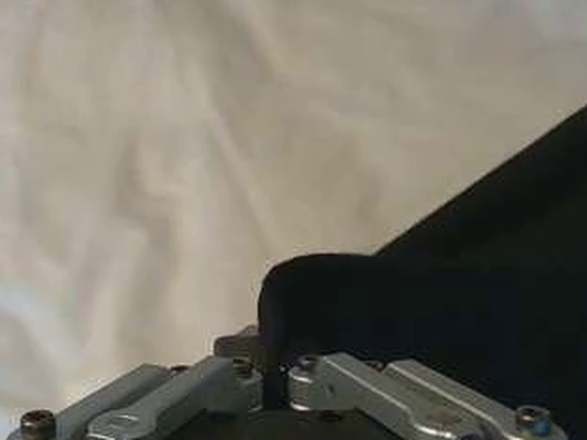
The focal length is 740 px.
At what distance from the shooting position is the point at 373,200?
0.583 meters

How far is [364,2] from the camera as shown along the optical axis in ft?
2.771

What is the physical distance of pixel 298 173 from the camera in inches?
23.97

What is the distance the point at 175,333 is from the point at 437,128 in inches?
11.65

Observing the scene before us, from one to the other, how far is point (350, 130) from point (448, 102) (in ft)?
0.311

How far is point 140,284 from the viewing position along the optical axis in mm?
529

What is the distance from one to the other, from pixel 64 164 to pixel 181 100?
0.432 ft

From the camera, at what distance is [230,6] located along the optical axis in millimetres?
875

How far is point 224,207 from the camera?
585mm

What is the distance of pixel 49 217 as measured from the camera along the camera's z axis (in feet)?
1.951

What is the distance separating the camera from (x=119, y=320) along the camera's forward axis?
50.6 cm

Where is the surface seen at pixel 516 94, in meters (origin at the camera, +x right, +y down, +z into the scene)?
(0.197, -0.113, 0.678)

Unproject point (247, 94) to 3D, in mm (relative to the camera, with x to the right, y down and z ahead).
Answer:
(-45, -121, 711)

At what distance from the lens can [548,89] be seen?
680 millimetres

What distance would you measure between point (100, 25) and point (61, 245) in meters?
0.388

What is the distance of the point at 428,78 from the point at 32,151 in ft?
1.246

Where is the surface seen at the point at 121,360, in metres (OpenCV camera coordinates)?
(-0.112, 0.091, 0.480)
